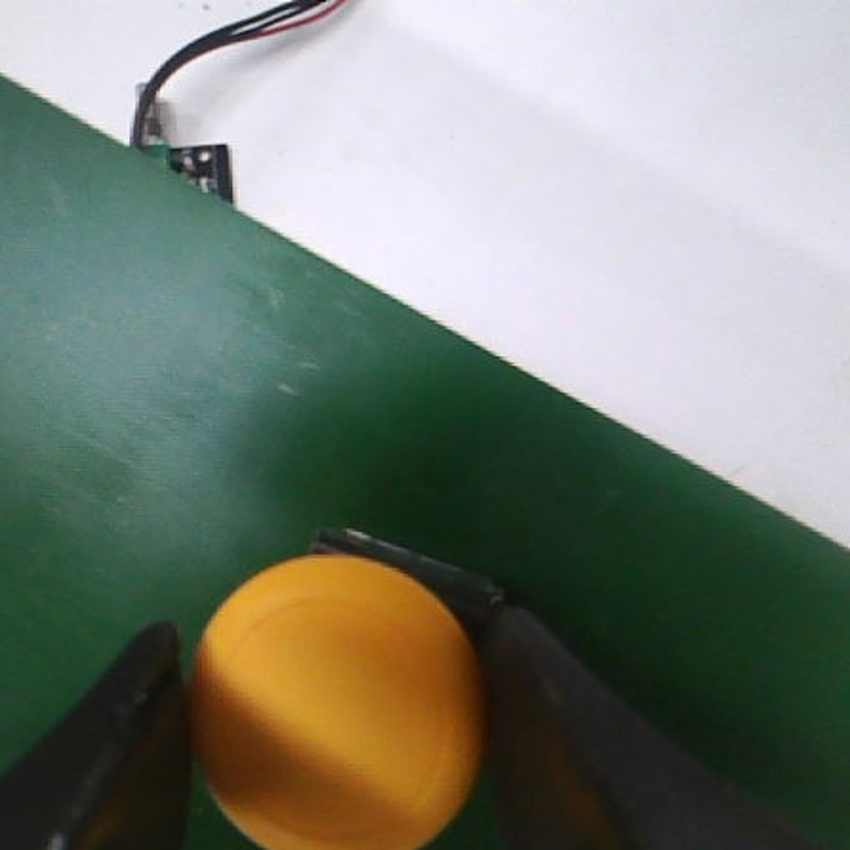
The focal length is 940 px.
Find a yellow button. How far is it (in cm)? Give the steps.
Pixel: (338, 700)
Opposite edges: (193, 713), (483, 713)
Size in the image = 483 - 193 = 290 px
Physical size ≈ 3.4 cm
Depth = focal length · physical size / size in the image = 940 · 3.4 / 290 = 11.0 cm
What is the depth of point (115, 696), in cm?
9.3
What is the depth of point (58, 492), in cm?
19.2
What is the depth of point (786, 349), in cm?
25.7
